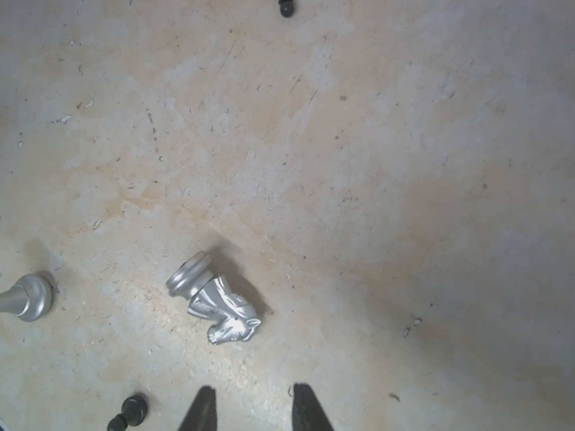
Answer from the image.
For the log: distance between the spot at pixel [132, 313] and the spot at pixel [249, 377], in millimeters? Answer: 80 millimeters
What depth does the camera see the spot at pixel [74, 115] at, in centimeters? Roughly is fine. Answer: 21 centimeters
